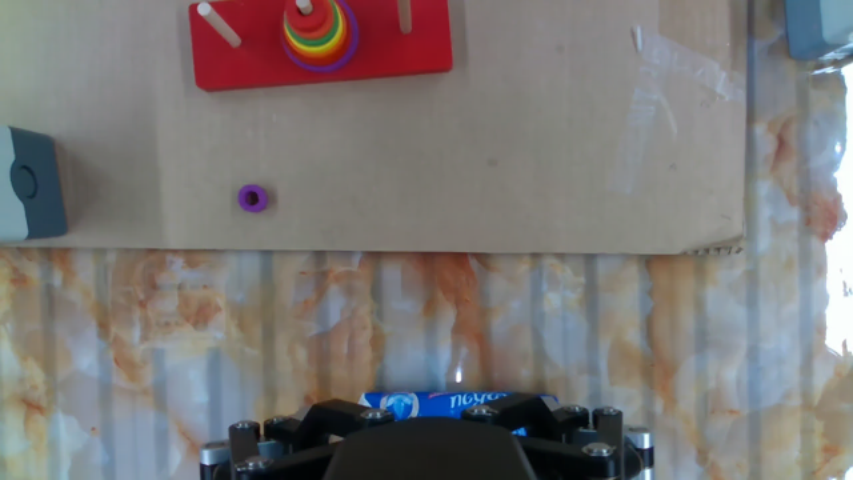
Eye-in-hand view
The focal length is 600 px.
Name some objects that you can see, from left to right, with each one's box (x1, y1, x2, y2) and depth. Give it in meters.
purple ring: [239, 184, 268, 213]; 0.431 m
red ring stacking toy: [283, 0, 359, 72]; 0.388 m

